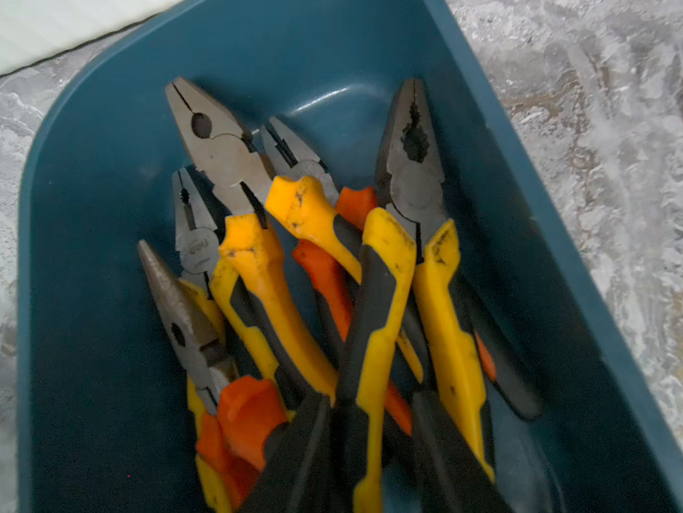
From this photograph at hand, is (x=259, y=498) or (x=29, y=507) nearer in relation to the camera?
(x=259, y=498)

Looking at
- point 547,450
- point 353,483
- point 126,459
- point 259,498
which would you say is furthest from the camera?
point 126,459

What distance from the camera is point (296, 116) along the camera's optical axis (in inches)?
6.74

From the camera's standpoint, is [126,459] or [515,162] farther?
[126,459]

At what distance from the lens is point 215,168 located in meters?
0.136

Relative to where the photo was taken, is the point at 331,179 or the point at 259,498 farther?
the point at 331,179

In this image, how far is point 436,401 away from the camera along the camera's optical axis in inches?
3.46

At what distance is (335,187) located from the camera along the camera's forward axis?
0.516ft

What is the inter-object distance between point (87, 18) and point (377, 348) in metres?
0.273

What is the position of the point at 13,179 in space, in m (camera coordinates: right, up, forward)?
(-0.225, 0.051, 0.245)

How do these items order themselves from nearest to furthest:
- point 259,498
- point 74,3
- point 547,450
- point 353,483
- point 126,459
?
point 259,498, point 353,483, point 547,450, point 126,459, point 74,3

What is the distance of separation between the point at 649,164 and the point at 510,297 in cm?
8.1

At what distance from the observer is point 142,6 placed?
21.0 centimetres

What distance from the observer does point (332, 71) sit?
0.157 meters

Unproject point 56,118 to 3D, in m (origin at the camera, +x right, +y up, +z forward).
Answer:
(-0.111, 0.051, 0.136)

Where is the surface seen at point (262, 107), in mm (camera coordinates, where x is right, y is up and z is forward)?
(-41, 73, 170)

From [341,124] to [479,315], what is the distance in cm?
10.7

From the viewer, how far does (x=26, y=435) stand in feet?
0.369

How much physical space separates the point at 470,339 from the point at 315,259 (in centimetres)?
6.6

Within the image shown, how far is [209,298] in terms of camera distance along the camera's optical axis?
15.0 centimetres

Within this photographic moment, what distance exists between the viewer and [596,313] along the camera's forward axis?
65 millimetres

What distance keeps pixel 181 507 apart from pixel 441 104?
0.175 metres

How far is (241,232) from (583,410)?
0.127 metres
